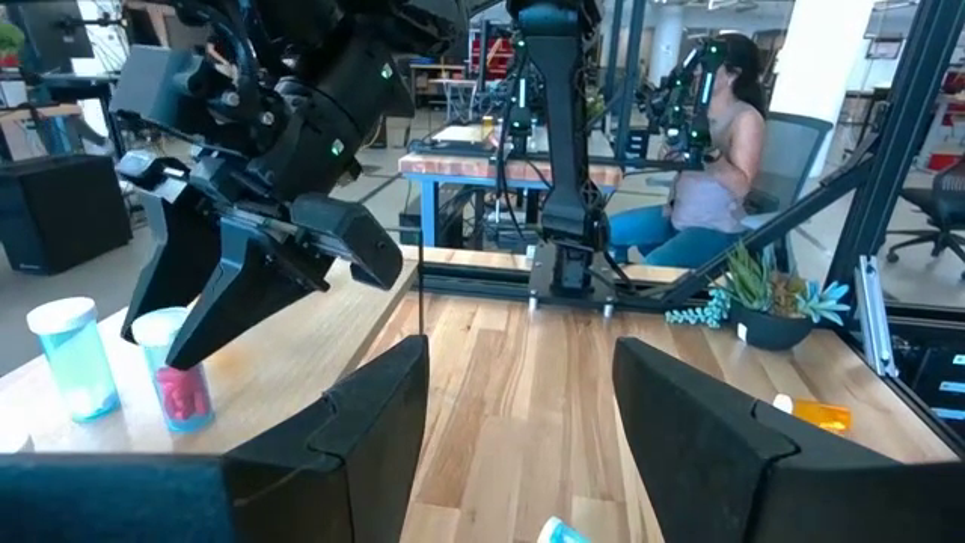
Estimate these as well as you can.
State whether the white cap seen at (62, 315) appears left or right of the gripper.
1. left 2. right
1. left

In gripper-forward terms, how far away is the white cap seen at (62, 315) from the tips?
1. 117 mm 2. 202 mm
1. 117 mm

